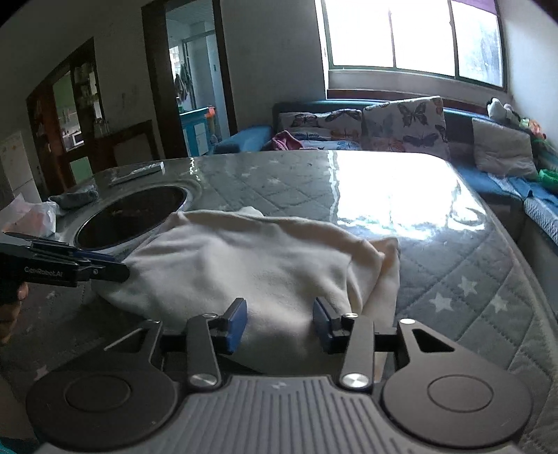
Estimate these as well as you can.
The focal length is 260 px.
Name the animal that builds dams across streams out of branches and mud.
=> Beavers build dams across streams out of branches and mud.
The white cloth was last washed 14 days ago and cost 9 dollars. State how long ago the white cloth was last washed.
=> 14 days ago
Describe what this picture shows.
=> A black gripper reaches toward a crumpled white cloth on a dark, star-patterned surface, with a blue seat, patterned cushions and a bright window behind it.
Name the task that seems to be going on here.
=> handling or folding a white cloth
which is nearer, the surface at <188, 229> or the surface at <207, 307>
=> surface at <207, 307>
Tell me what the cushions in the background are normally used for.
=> leaning or resting on
